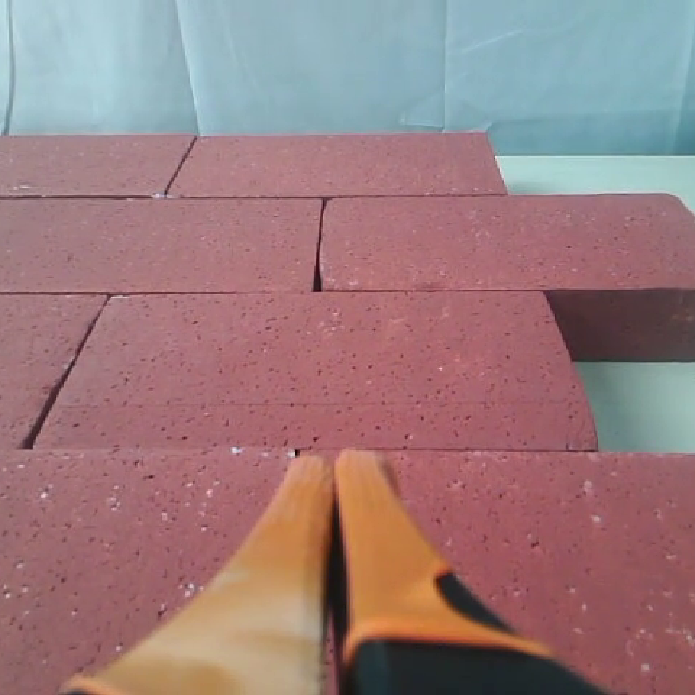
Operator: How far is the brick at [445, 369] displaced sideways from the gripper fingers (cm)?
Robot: 5.2 centimeters to the right
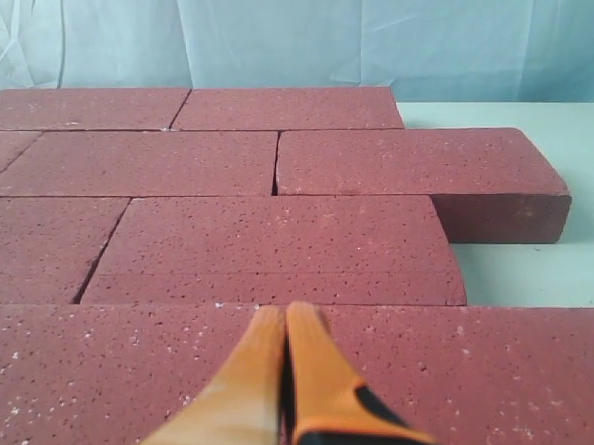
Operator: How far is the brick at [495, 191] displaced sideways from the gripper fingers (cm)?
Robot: 16.6 centimeters to the right
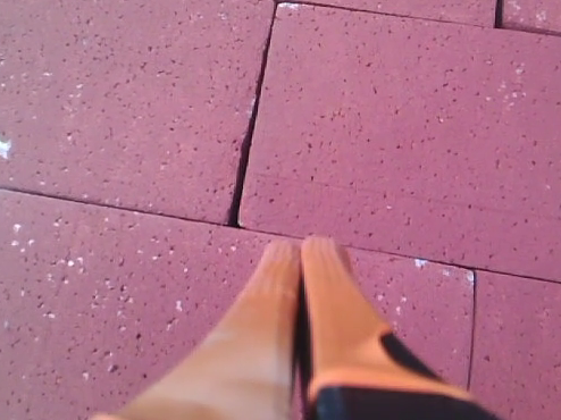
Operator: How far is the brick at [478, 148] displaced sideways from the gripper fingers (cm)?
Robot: 8.5 centimeters to the right
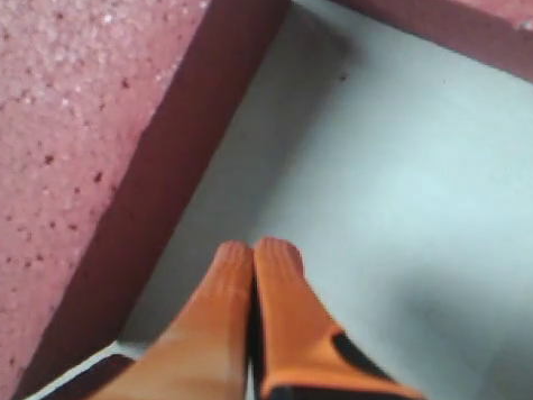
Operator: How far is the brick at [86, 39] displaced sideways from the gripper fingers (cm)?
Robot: 3.7 centimeters to the left
